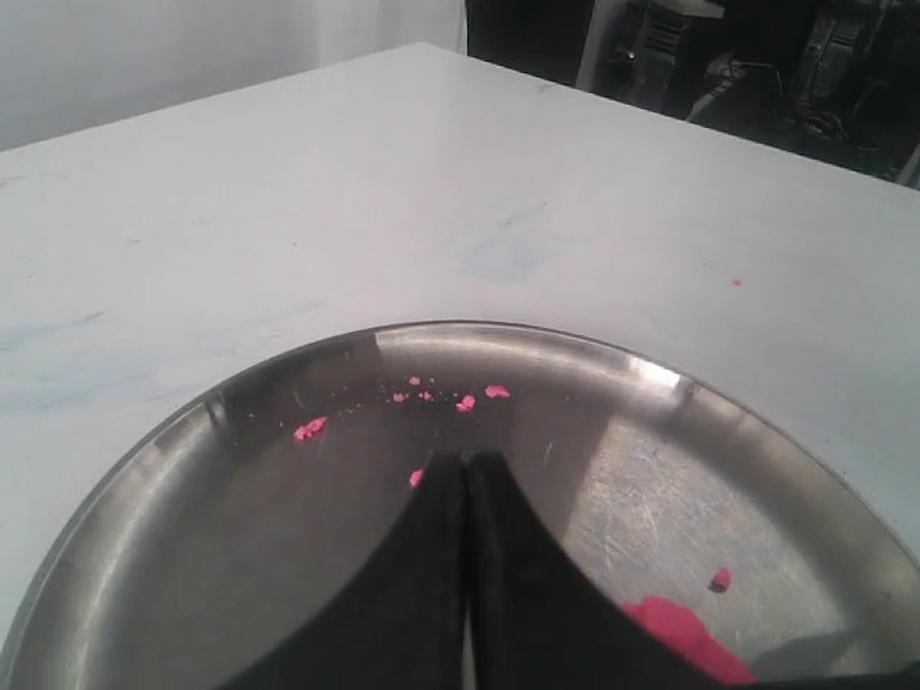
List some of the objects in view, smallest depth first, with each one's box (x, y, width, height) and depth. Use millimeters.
pink dough piece: [622, 597, 134, 89]; 174 mm
round metal tray: [0, 323, 920, 367]; 222 mm
pink dough piece: [710, 568, 22, 26]; 226 mm
pink dough piece: [293, 415, 35, 28]; 260 mm

